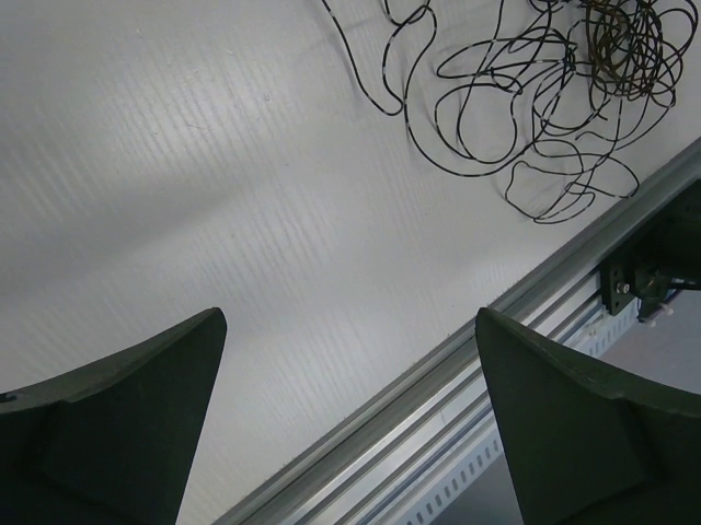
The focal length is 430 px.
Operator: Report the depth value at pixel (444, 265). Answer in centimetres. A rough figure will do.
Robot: 31 centimetres.
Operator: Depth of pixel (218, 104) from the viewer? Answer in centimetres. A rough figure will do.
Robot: 20 centimetres.
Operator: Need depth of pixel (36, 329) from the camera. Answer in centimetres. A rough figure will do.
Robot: 19 centimetres.
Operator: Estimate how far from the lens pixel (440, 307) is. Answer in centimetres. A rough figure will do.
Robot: 32 centimetres.
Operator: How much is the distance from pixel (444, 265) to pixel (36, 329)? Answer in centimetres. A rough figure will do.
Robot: 24 centimetres.
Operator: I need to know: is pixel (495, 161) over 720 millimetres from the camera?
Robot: No.
